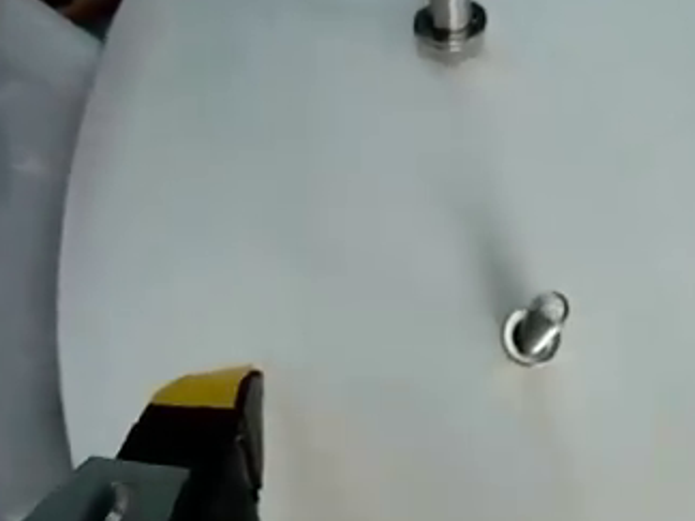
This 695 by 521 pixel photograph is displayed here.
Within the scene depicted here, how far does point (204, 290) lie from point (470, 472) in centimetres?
12.9

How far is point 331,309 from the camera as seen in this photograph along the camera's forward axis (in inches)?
6.96

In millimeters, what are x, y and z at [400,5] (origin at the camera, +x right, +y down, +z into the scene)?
(22, -139, 223)

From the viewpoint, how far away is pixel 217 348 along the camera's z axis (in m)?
0.18

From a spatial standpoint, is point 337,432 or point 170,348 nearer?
point 337,432

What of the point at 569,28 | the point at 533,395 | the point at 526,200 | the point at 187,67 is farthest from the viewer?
the point at 187,67

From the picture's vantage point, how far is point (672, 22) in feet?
0.57

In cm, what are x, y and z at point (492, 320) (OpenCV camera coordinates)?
(5.1, 2.3, 15.8)

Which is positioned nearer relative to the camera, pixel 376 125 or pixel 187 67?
pixel 376 125

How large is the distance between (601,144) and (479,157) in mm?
54

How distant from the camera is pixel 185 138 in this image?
0.23m

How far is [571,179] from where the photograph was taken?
0.543 ft

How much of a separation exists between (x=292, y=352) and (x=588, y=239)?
0.404ft

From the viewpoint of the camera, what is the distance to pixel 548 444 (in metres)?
0.14

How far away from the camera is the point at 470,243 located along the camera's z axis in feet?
0.56

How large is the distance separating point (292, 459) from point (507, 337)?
0.306ft

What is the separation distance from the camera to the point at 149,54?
27.1cm

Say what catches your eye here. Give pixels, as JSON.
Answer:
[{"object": "ring", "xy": [520, 348]}]
